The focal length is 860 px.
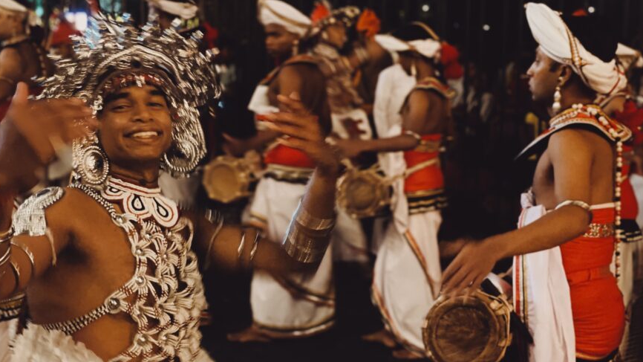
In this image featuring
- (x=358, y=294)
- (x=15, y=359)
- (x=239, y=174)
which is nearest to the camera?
(x=15, y=359)

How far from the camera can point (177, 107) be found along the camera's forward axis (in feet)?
8.91

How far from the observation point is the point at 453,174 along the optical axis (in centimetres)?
828

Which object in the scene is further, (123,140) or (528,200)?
(528,200)

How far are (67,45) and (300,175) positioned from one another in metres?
2.93

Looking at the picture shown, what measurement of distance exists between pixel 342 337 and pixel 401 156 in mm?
1414

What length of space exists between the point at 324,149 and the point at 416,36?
3762 mm

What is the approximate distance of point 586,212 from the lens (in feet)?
9.95

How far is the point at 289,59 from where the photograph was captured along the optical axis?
6.26 meters

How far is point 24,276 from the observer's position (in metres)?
2.15

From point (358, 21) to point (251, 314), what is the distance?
3.00 m

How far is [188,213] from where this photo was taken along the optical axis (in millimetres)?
2752

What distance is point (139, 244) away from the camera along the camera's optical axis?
2.49m

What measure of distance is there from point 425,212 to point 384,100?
1.08m

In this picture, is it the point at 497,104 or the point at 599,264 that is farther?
the point at 497,104

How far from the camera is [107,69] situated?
2.58m

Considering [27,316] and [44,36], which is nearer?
[27,316]

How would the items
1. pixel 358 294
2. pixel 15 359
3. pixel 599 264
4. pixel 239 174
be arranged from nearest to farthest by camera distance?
pixel 15 359
pixel 599 264
pixel 239 174
pixel 358 294

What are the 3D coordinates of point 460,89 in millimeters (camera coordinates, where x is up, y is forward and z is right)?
(1023, 9714, 1559)

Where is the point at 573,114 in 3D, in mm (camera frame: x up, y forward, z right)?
(260, 3382, 981)

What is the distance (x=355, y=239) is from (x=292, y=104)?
5.16 m

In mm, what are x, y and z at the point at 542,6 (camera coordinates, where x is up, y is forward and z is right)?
(704, 3504, 891)

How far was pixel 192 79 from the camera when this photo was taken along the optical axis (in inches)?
108
